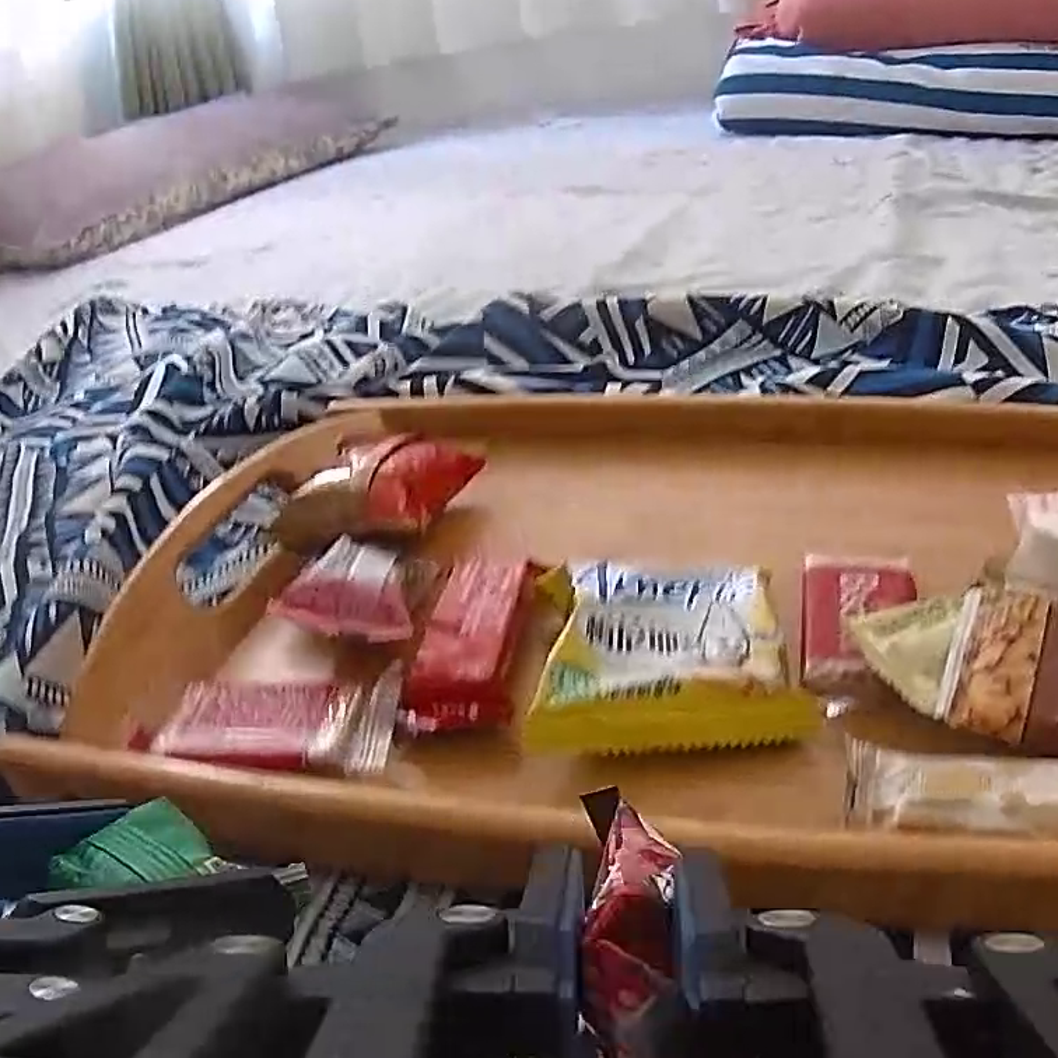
(1) Placing a thin print of this photo face down on a lightbox and looking down through the paper, which side would the wooden tray at (769, 482) appear on: left or right?
A) right B) left
Solution: B)
(2) Taking x as the pixel column, increasing rightward, which object would argmax over x return: the yellow pack or the red wrapper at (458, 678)?
A) the yellow pack B) the red wrapper
Solution: A)
(3) Seen from the camera, in which direction would pushing the yellow pack sideways first bring it nearer to the red wrapper: left or right?
A) left B) right
Solution: A)
